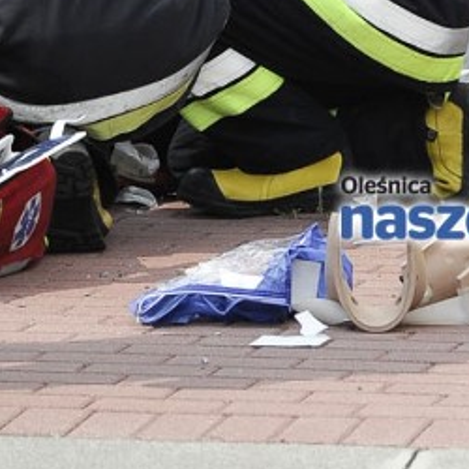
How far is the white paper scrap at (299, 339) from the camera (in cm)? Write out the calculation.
Opposite edges: (253, 340), (331, 339)
Real size: about 14.4 cm
Size in the image = sqrt((331 - 253)^2 + (340 - 339)^2) = 78 px
Focal length: about 5340 px
Distance = focal length * real size / size in the image = 5340 * 14.4 / 78 = 985.8 cm
